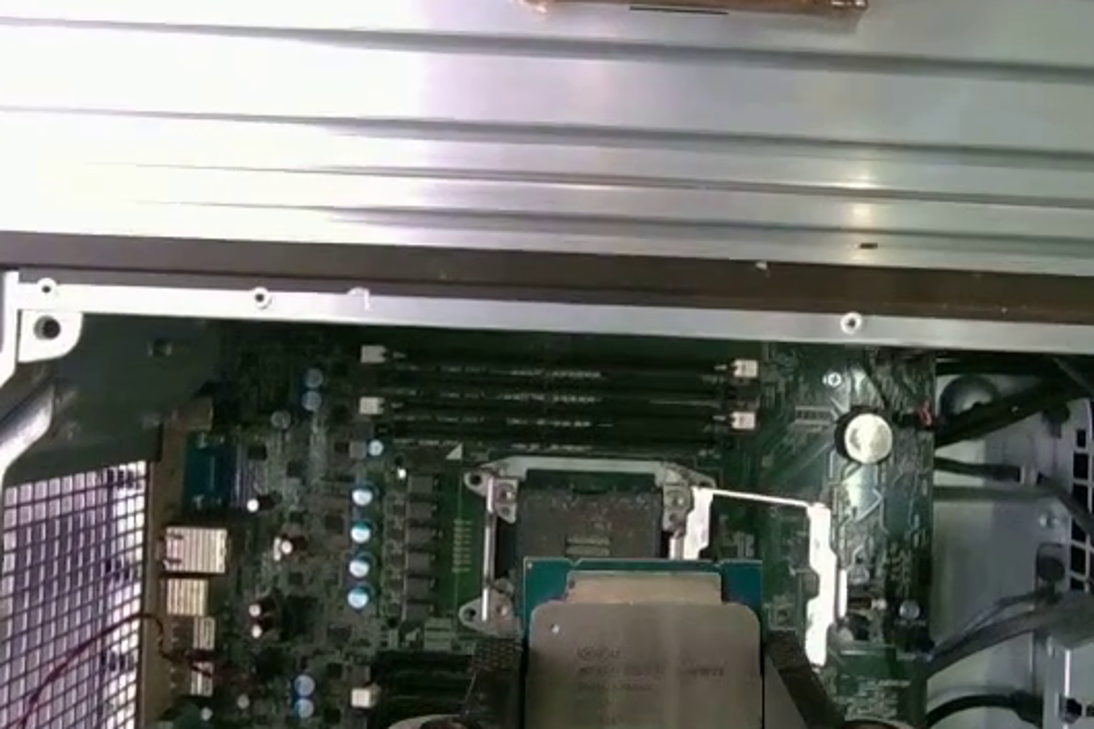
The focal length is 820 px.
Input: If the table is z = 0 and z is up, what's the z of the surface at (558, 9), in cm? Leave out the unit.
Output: 0.0
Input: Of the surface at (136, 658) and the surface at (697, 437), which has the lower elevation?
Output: surface at (697, 437)
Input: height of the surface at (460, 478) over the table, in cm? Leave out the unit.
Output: 2.1
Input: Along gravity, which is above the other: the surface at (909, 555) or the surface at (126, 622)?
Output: surface at (126, 622)
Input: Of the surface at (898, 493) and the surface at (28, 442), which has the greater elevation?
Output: surface at (28, 442)
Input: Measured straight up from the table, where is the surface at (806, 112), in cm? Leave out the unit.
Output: 0.0
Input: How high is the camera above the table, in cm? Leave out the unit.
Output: 35.9
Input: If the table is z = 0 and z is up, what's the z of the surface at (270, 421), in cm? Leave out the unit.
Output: 2.0
